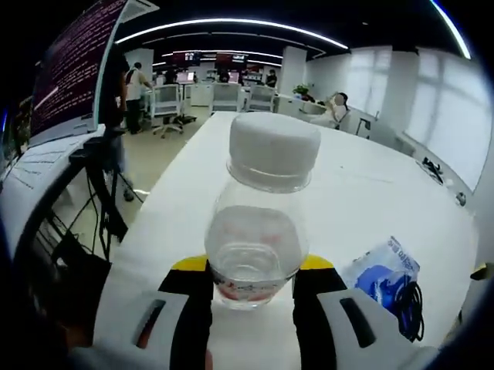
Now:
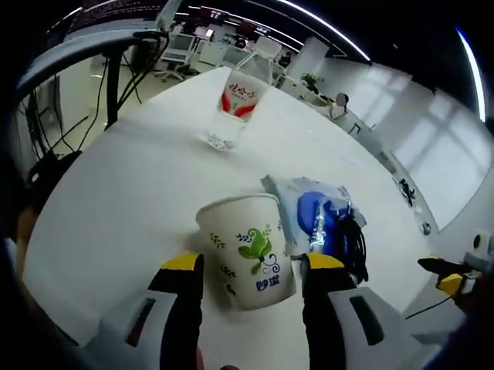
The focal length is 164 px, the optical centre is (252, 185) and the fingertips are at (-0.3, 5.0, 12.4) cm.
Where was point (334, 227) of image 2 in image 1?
[393, 305]
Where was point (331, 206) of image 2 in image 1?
[388, 282]
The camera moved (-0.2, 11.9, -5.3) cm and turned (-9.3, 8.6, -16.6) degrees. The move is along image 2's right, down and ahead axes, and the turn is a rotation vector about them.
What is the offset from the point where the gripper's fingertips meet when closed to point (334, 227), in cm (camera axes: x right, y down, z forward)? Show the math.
Same point in image 1: (393, 305)
Lens distortion: too large to triangulate
Depth ≈ 20.6 cm
Right of the camera ≈ 11.6 cm
Down from the camera ≈ 5.9 cm
Offset = (right, down, depth) - fingertips = (11.6, 5.9, 20.6) - (-0.3, 5.0, 12.4) = (11.9, 0.9, 8.2) cm
Would closing now pinch that exact spot? no
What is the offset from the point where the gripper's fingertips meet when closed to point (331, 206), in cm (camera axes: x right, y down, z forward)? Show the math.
Same point in image 1: (388, 282)
Lens distortion: too large to triangulate
Depth ≈ 23.1 cm
Right of the camera ≈ 12.2 cm
Down from the camera ≈ 3.3 cm
Offset = (right, down, depth) - fingertips = (12.2, 3.3, 23.1) - (-0.3, 5.0, 12.4) = (12.5, -1.7, 10.7) cm
Would closing now pinch that exact spot? no
